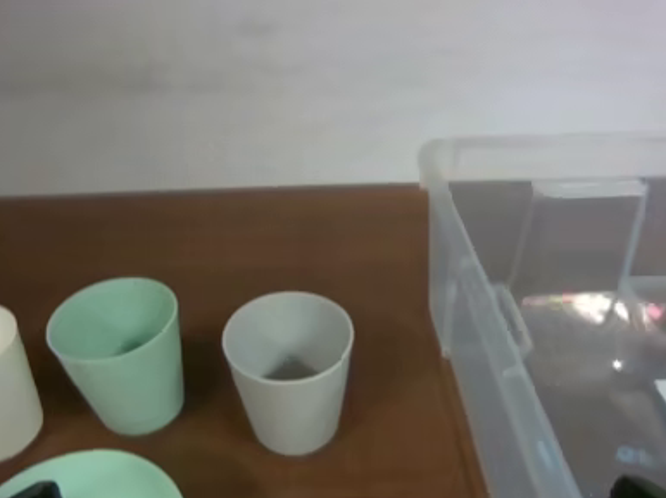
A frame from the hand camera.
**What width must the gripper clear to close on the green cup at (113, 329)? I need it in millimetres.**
About 66 millimetres across.

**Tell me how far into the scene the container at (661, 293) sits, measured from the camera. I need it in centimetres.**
Maybe 48.4 centimetres.

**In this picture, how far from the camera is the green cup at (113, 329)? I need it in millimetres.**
383 millimetres or so.

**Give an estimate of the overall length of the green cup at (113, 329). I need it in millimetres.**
That's around 101 millimetres.

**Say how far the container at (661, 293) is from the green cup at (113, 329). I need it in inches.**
About 17.6 inches apart.

